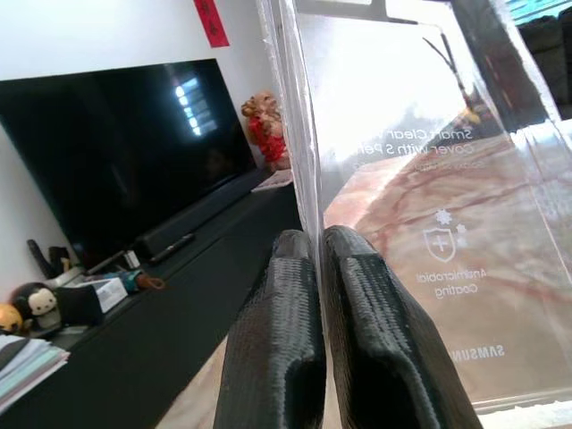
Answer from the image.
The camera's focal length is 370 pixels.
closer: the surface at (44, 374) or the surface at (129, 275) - the surface at (44, 374)
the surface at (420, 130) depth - 15.2 centimeters
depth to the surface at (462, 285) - 12.8 centimeters
